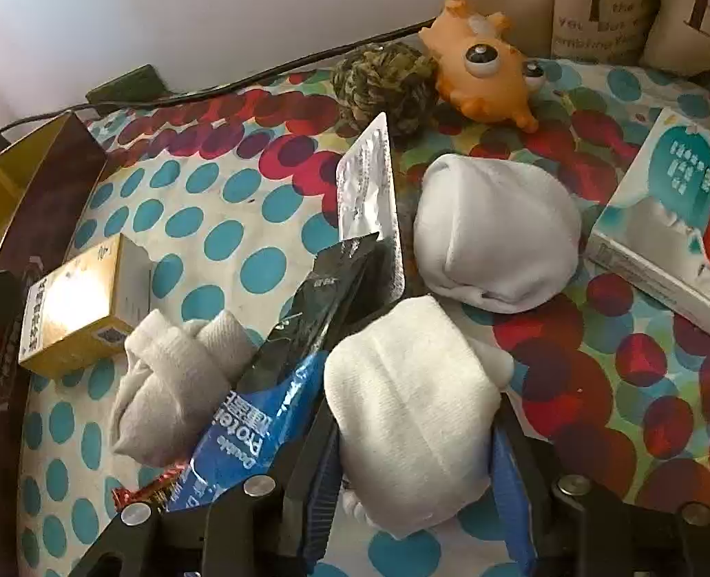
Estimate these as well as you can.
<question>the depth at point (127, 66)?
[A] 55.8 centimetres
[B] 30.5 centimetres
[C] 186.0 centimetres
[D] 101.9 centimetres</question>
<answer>[B] 30.5 centimetres</answer>
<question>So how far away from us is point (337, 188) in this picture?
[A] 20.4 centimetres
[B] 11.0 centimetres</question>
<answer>[A] 20.4 centimetres</answer>
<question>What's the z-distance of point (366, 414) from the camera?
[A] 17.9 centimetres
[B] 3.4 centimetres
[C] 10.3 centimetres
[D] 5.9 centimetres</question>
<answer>[C] 10.3 centimetres</answer>
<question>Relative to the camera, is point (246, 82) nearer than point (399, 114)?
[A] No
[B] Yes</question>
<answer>[A] No</answer>
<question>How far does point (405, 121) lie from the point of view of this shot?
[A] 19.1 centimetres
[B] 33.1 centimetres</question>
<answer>[A] 19.1 centimetres</answer>
